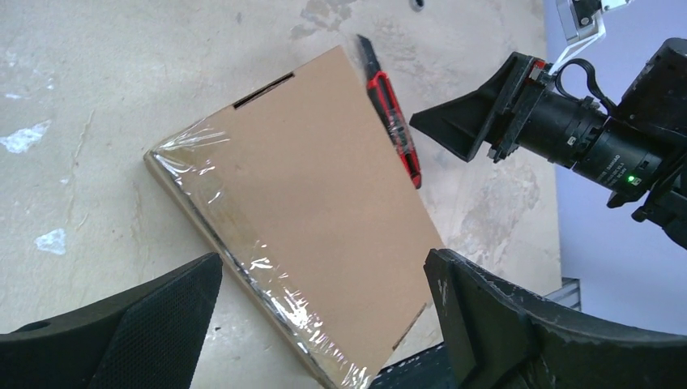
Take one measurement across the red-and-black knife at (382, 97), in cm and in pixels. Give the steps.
Actual size ≈ 18.8 cm
Edges: (358, 38), (419, 186)
Size in pixels = √((419 − 358)² + (186 − 38)²) = 160 px
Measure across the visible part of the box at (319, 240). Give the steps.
Actual size ≈ 25.6 cm
Edges: (240, 99), (386, 360)
Size in pixels = √((386 − 240)² + (360 − 99)²) = 299 px
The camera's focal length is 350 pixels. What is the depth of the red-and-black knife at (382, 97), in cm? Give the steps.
Distance = focal length × actual size ÷ size in pixels = 350 × 18.8 ÷ 160 = 41.1 cm
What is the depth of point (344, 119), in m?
0.304
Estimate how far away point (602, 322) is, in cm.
7.7
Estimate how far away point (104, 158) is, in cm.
25.2
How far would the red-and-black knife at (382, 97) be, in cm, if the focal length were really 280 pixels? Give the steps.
Distance = focal length × actual size ÷ size in pixels = 280 × 18.8 ÷ 160 = 32.9 cm
